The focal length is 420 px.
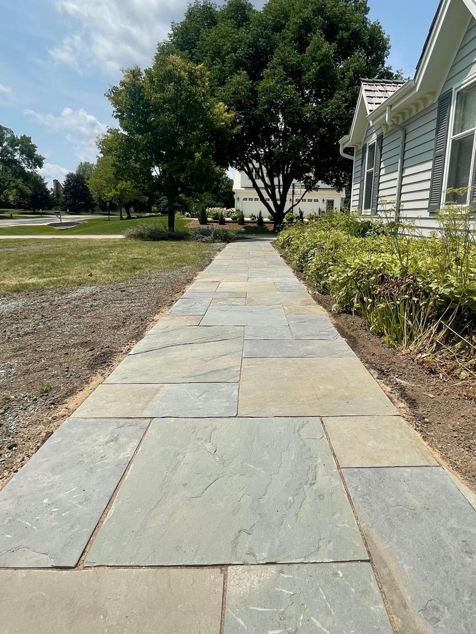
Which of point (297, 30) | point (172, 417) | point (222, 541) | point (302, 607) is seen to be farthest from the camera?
point (297, 30)

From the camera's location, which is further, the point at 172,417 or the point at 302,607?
the point at 172,417

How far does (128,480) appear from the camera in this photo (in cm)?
197

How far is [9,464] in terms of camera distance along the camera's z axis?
2151mm

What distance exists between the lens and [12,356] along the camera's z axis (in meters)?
3.63

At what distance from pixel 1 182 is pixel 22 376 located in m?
48.8

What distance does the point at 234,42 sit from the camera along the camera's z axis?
57.1ft

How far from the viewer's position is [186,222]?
90.6 ft

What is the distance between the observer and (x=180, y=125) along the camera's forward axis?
14.7 meters

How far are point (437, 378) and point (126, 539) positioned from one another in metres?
2.27

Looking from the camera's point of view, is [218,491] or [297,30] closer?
[218,491]

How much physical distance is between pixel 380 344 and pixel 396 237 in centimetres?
239

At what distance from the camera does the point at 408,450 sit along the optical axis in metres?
2.13

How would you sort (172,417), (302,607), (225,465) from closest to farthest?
(302,607)
(225,465)
(172,417)

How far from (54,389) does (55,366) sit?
47 cm

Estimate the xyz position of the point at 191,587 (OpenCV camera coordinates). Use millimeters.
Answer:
(-147, 873, 1433)

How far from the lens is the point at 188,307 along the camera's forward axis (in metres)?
5.11

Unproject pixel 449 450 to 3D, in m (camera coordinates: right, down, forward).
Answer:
(1.09, 0.68, 2.13)

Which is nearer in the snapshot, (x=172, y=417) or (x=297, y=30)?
(x=172, y=417)

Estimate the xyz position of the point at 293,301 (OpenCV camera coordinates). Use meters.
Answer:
(0.74, -0.23, 5.43)

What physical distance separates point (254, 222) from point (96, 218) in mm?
20979

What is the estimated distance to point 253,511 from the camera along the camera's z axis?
5.73ft

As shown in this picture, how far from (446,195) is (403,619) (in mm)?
6079
